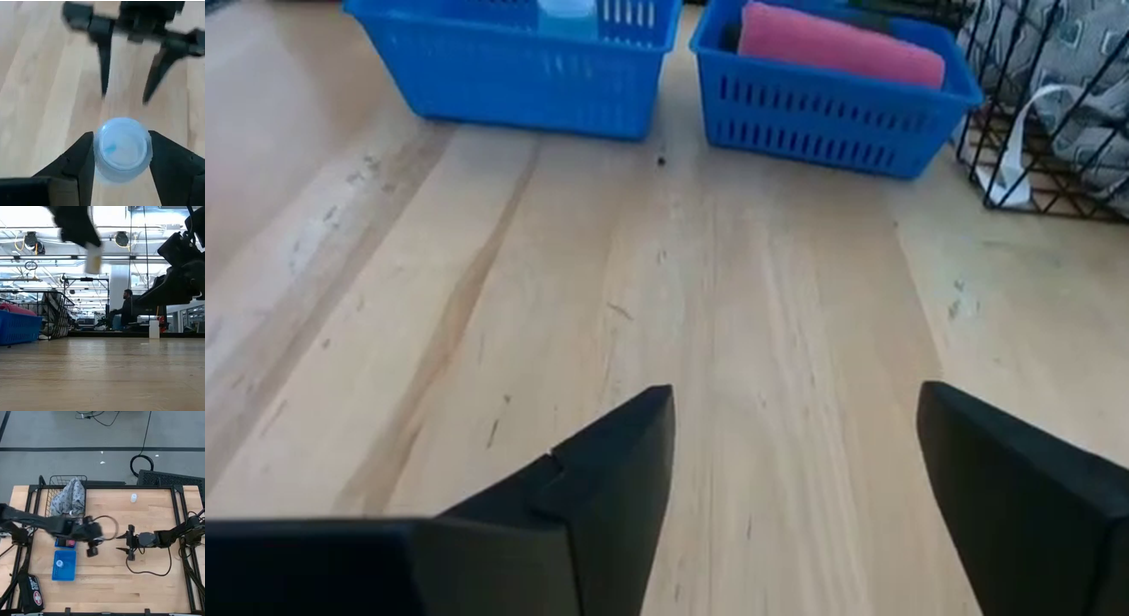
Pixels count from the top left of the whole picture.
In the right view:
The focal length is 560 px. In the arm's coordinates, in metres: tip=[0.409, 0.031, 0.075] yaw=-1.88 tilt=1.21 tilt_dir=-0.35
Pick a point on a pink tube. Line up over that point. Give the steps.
Pink tube: pixel (842, 40)
Where the gripper would land: (751, 569)
Error right in the picture ≈ 0.038 m
Error up in the picture ≈ 0.228 m
Picture right, in the arm's axes = (cos(yaw), sin(yaw)) = (cos(-1.88), sin(-1.88)) = (-0.304, -0.953)
Picture up, in the arm's axes = (-sin(yaw), cos(yaw)) = (0.953, -0.304)
Move = error right × picture right + error up × picture up = 0.038 × (-0.304, -0.953) + 0.228 × (0.953, -0.304) = (0.206, -0.106) m
Target = tip + move = (0.409, 0.031) + (0.206, -0.106) = (0.615, -0.075) m
Length of the move = √(0.206² + (-0.106)²) = 0.232 m
Lined up to begin with (within 0.02 m)? 0.232 ≥ 0.02, so no
